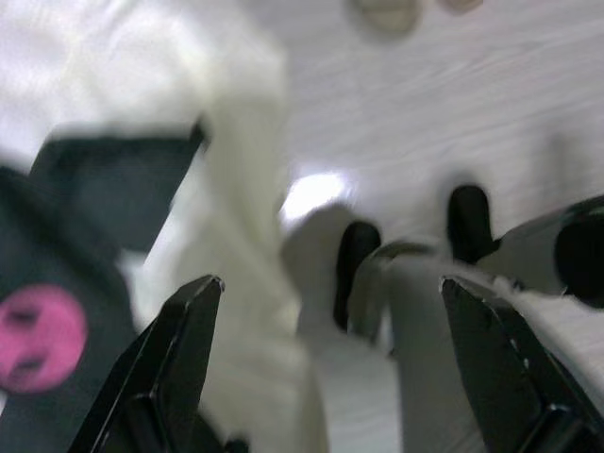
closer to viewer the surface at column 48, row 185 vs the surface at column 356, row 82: surface at column 48, row 185
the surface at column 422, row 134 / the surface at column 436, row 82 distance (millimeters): 92
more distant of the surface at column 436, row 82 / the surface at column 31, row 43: surface at column 436, row 82
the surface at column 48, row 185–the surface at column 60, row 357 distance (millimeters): 82
